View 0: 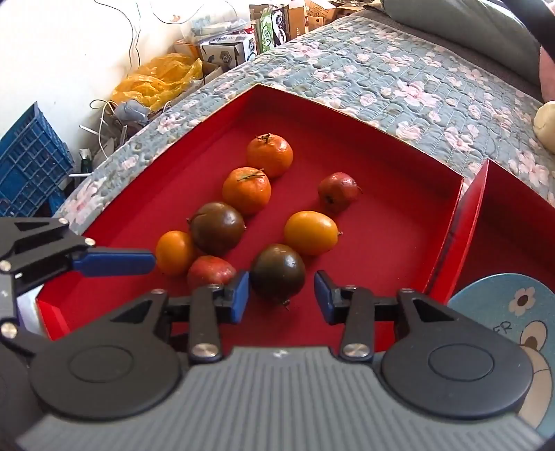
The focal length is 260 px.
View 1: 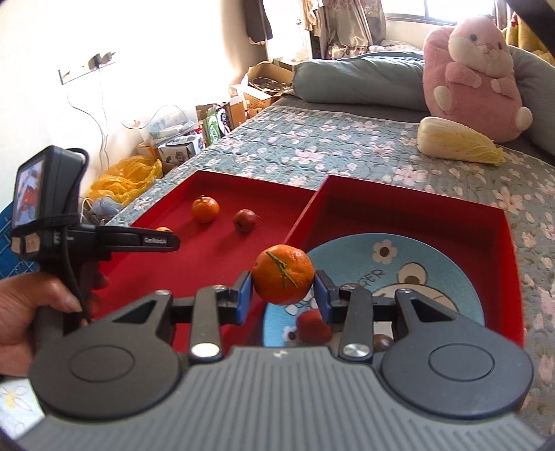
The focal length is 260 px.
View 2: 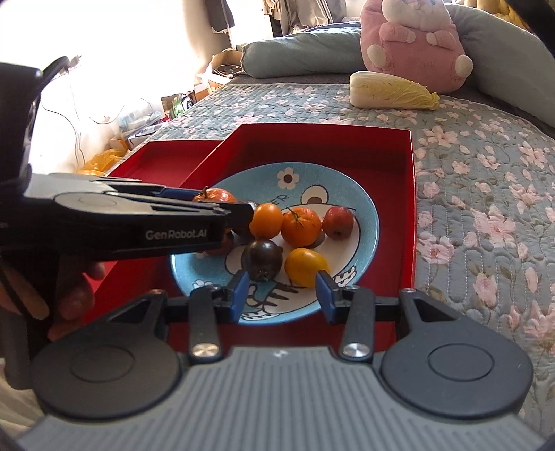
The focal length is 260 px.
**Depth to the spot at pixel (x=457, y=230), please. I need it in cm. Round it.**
approx. 23 centimetres

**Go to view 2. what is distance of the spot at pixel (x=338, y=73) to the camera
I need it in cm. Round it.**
approx. 73 centimetres

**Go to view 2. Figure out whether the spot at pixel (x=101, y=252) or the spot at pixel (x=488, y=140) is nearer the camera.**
the spot at pixel (x=101, y=252)

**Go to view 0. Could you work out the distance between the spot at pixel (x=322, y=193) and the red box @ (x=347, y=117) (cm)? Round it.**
approx. 9 centimetres

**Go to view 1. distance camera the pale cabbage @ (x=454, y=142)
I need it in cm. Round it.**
approx. 41 centimetres

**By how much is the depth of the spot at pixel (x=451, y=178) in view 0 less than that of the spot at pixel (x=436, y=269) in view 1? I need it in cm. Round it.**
4 centimetres

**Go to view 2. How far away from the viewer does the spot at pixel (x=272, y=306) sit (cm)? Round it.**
approx. 21 centimetres

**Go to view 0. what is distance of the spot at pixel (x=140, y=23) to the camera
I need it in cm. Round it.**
approx. 78 centimetres

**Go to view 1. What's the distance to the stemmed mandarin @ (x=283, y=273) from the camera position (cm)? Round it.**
approx. 13 centimetres

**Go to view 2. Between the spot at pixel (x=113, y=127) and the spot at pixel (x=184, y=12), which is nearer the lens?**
the spot at pixel (x=113, y=127)

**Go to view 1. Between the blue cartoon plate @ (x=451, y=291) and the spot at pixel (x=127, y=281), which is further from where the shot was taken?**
the spot at pixel (x=127, y=281)

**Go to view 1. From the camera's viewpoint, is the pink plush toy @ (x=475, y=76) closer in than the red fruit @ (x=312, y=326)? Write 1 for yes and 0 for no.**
0

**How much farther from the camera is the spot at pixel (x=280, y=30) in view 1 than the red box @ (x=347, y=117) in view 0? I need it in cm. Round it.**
182 centimetres

